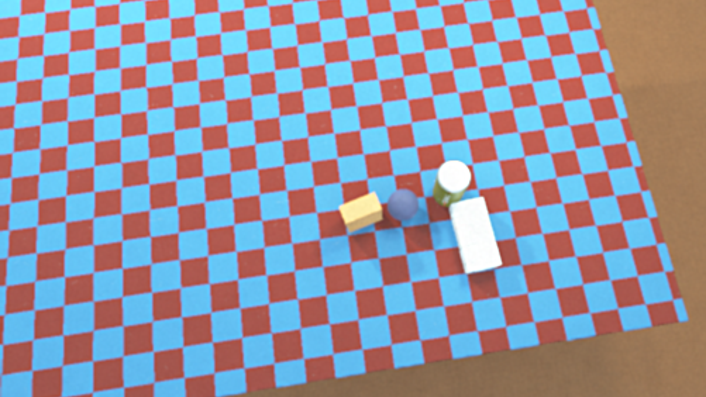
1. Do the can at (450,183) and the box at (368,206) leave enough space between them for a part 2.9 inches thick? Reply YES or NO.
YES
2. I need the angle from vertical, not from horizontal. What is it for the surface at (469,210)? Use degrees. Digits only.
90
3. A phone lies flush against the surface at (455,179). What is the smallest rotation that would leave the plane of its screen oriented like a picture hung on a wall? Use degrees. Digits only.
90
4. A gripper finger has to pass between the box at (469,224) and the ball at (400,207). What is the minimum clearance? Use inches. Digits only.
2.7
